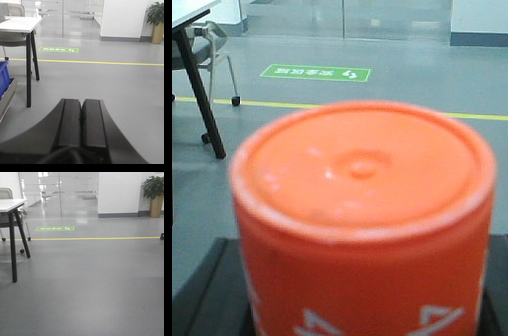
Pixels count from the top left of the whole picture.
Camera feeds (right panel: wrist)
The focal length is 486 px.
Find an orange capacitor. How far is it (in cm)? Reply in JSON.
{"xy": [362, 240], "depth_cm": 6.7}
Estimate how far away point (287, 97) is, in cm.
295.1
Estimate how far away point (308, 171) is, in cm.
8.0
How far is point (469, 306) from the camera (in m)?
0.082
